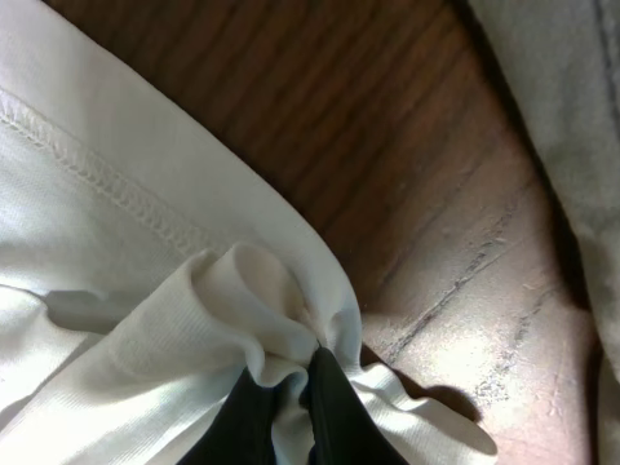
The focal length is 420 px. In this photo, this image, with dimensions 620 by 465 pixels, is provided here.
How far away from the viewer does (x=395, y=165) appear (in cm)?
8.3

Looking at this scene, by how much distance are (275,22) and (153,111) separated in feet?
0.09

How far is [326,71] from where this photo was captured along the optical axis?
78 mm

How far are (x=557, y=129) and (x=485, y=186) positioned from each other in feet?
0.07

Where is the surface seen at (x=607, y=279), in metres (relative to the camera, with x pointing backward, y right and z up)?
(-0.070, 0.049, -0.008)

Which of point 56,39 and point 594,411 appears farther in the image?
point 594,411

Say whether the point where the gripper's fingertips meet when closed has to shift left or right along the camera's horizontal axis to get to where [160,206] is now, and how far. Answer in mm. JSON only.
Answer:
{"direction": "left", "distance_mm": 25}

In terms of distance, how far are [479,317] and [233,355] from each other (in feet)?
0.17

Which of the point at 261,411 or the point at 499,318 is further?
the point at 499,318

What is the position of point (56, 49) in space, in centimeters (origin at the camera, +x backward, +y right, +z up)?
(-7.5, -4.7, 3.4)

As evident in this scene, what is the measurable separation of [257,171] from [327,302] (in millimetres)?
31

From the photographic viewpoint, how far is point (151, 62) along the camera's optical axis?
7.9cm

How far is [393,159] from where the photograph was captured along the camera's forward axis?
8.2 centimetres

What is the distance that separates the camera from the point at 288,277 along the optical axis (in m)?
0.09

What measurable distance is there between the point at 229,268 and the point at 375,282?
31 mm

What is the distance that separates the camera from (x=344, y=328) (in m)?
0.09

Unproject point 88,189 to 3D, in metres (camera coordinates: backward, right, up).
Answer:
(-0.082, -0.045, 0.009)

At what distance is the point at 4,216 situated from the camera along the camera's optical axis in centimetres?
8.3

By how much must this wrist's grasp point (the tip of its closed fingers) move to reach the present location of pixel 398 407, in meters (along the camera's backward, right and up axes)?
(-0.003, 0.025, -0.006)

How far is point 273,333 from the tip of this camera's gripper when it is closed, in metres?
0.02

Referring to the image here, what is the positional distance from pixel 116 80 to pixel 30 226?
0.117 ft

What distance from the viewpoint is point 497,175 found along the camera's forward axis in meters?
0.08

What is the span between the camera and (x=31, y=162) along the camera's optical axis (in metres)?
0.08
